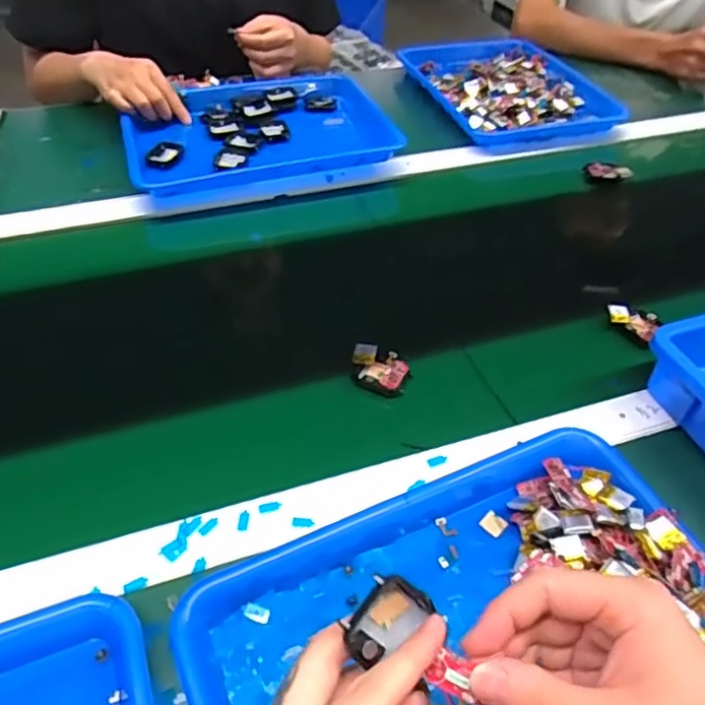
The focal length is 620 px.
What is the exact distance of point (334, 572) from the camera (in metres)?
0.410

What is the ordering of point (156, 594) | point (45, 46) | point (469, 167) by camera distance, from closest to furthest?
1. point (156, 594)
2. point (469, 167)
3. point (45, 46)

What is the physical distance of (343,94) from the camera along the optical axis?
0.857 meters

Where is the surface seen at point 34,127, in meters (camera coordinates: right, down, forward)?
(-0.421, -0.298, 0.814)

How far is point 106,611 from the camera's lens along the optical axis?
1.195ft

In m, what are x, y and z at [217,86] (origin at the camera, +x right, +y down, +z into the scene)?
(-0.192, -0.379, 0.878)

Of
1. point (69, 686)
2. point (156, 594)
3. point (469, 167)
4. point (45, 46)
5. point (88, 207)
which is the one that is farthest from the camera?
point (45, 46)

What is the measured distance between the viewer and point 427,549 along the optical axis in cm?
42.6

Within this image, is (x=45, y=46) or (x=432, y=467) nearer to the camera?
(x=432, y=467)

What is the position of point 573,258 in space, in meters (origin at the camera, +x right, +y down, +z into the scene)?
(0.485, -0.206, 1.352)

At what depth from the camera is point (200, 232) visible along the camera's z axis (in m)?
0.730

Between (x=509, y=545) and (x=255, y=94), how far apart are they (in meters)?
0.691

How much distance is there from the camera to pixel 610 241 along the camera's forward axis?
132.9 cm

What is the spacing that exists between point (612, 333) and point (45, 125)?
29.63 inches

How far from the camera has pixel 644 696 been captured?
0.230 metres

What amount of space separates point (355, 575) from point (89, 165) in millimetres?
607

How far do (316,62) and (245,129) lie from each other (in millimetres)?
270

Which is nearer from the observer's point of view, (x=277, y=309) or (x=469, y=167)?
(x=469, y=167)

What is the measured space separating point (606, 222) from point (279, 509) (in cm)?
110.5

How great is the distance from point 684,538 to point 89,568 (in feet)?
1.296

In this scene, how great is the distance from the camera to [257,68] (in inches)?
33.83

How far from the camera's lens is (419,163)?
0.790 m

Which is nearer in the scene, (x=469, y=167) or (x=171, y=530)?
(x=171, y=530)
